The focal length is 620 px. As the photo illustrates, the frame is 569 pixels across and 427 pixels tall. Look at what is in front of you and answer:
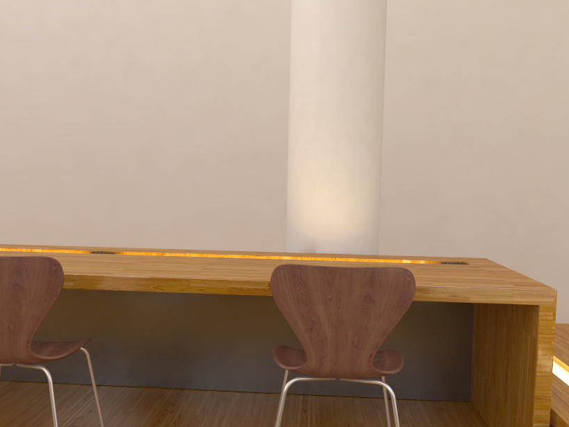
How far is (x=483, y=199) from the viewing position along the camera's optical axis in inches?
171

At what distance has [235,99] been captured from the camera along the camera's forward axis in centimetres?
439

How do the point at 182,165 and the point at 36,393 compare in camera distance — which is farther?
the point at 182,165

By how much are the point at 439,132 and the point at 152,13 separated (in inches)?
86.1

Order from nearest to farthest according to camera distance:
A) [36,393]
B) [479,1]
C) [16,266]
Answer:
1. [16,266]
2. [36,393]
3. [479,1]

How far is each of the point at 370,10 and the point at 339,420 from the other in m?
1.69

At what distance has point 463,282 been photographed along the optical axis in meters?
1.95

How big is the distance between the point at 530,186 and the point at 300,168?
7.51 feet

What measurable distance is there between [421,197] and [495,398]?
2.26 meters

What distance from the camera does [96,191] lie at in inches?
176

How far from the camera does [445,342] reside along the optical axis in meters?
2.60

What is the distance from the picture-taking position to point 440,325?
260cm

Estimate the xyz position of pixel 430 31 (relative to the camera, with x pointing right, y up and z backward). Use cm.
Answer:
(100, 125, -431)

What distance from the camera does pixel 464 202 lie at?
4.36m

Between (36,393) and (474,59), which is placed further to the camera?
(474,59)

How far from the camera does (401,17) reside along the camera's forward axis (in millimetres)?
4312

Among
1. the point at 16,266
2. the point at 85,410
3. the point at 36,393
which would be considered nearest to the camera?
the point at 16,266

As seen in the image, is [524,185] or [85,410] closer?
[85,410]

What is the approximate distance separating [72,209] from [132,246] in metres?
0.52

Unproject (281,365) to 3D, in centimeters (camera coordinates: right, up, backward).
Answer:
(-1, -43, -175)

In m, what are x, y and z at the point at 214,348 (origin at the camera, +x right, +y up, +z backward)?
(-0.30, -0.58, -2.65)

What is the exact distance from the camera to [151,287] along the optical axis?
1.91m

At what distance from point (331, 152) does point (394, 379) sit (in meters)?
1.00
